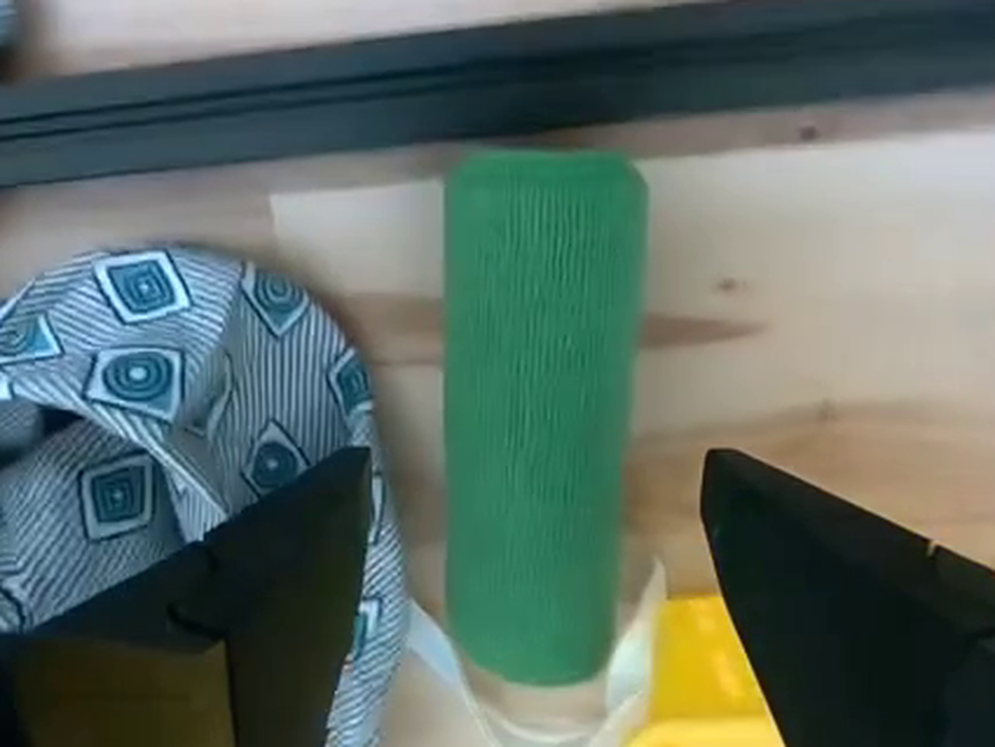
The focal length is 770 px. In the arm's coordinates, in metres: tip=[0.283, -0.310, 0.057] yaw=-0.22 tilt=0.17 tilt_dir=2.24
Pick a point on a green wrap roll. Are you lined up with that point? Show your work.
Green wrap roll: at (539, 403)
Going straight down, the gripper lands at: (548, 406)
Offset right in the image ≈ -0.001 m
Offset up in the image ≈ 0.000 m
Image right, in the arm's axes = (cos(yaw), sin(yaw)) = (cos(-0.22), sin(-0.22)) = (0.976, -0.218)
Image up, in the arm's axes = (-sin(yaw), cos(yaw)) = (0.218, 0.976)
Move = offset right * image right + offset up * image up = -0.001 * (0.976, -0.218) + 0.000 * (0.218, 0.976) = (-0.001, 0.000) m
New position = tip + move = (0.283, -0.310) + (-0.001, 0.000) = (0.282, -0.310) m
Length of the move = sqrt((-0.001)^2 + 0.000^2) = 0.001 m
Lined up (within 0.02 m)? 0.001 < 0.02, so yes
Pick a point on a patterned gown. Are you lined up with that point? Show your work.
Patterned gown: at (66, 441)
Going straight down, the gripper lands at: (548, 406)
Offset right in the image ≈ -0.097 m
Offset up in the image ≈ -0.011 m
Image right, in the arm's axes = (cos(yaw), sin(yaw)) = (cos(-0.22), sin(-0.22)) = (0.976, -0.218)
Image up, in the arm's axes = (-sin(yaw), cos(yaw)) = (0.218, 0.976)
Move = offset right * image right + offset up * image up = -0.097 * (0.976, -0.218) + (-0.011) * (0.218, 0.976) = (-0.097, 0.010) m
New position = tip + move = (0.283, -0.310) + (-0.097, 0.010) = (0.186, -0.300) m
Length of the move = sqrt((-0.097)^2 + 0.010^2) = 0.098 m
Lined up (within 0.02 m)? 0.098 >= 0.02, so no
